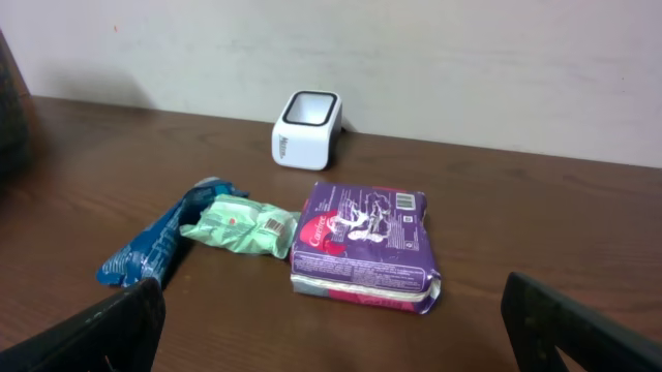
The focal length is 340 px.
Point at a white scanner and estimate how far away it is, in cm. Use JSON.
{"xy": [306, 128], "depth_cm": 47.7}
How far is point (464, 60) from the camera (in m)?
0.51
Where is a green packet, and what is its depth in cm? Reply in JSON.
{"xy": [246, 226], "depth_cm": 33.9}
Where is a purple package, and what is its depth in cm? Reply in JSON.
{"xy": [362, 257], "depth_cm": 27.1}
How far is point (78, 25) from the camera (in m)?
0.70
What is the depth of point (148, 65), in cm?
69.7
